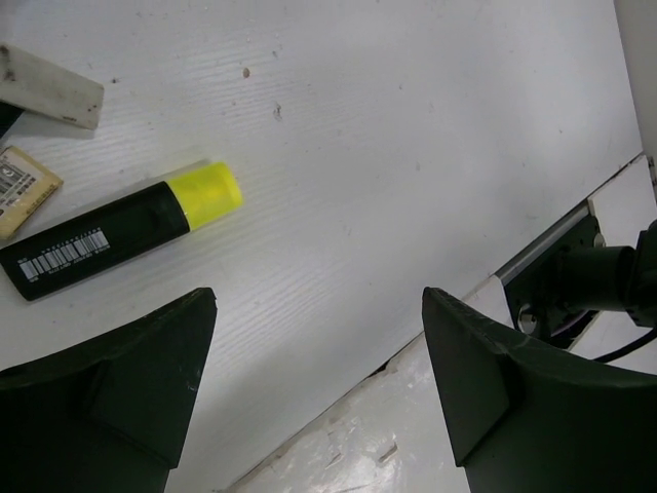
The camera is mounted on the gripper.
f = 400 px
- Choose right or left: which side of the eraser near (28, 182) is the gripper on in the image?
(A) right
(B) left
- (A) right
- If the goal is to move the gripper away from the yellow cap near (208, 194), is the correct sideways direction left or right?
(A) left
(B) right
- (B) right
